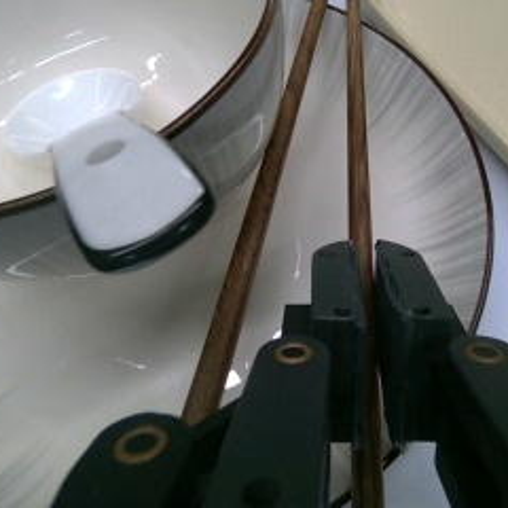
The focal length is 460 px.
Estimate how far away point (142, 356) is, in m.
0.133
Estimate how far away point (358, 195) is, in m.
0.119
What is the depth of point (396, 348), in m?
0.081
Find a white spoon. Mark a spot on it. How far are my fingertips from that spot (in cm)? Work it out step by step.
Where the fingertips would meet: pixel (357, 280), depth ~ 11.2 cm
White spoon: pixel (115, 180), depth ~ 6.0 cm
Ahead = object depth - fingertip depth = 6.0 - 11.2 = -5.2 cm
Right of the fingertips ~ -3.7 cm
Down from the fingertips ~ -1.6 cm
Straight-line distance = sqrt(ahead**2 + right**2 + down**2) = sqrt((-5.2)**2 + (-3.7)**2 + (-1.6)**2) = 6.6 cm
